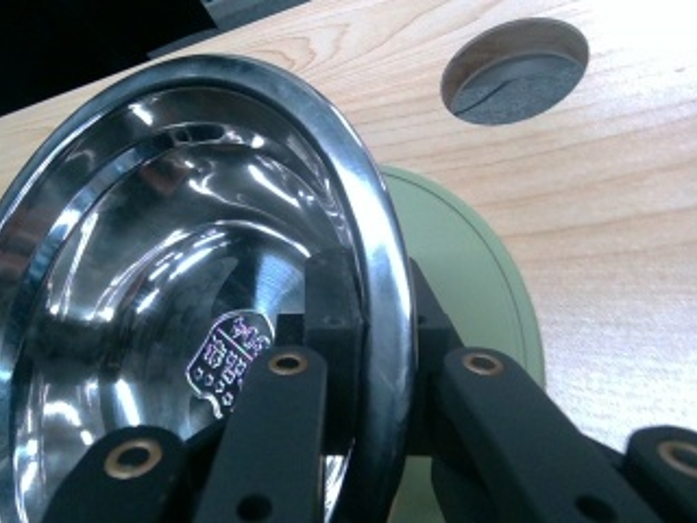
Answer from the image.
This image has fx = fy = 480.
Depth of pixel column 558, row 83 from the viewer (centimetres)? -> 17.4 centimetres
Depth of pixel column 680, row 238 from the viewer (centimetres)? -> 12.7 centimetres
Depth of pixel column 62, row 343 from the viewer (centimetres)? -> 14.2 centimetres
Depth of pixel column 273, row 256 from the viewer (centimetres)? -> 13.4 centimetres
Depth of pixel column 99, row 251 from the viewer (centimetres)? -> 14.8 centimetres
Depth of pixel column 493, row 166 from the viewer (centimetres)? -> 15.9 centimetres
